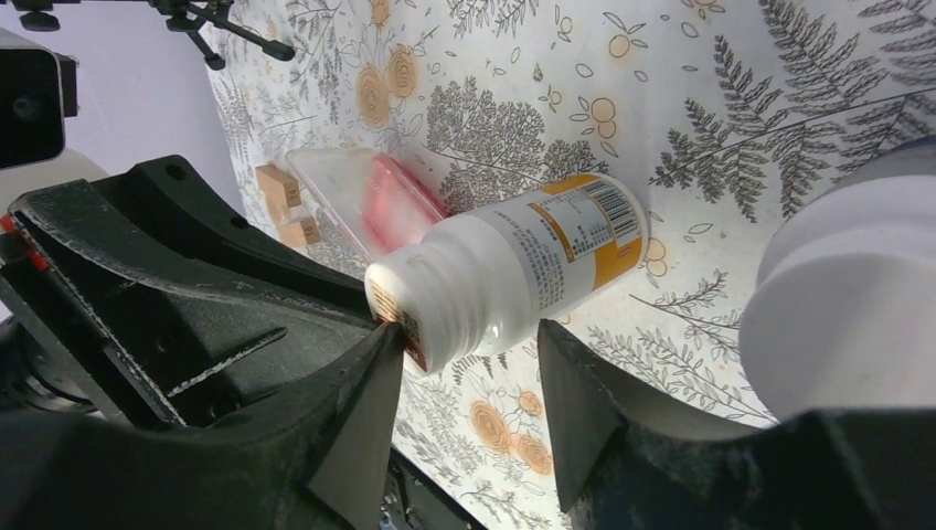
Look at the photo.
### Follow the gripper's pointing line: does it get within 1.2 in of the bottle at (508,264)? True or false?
true

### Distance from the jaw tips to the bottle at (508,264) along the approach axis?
roughly 0.016 m

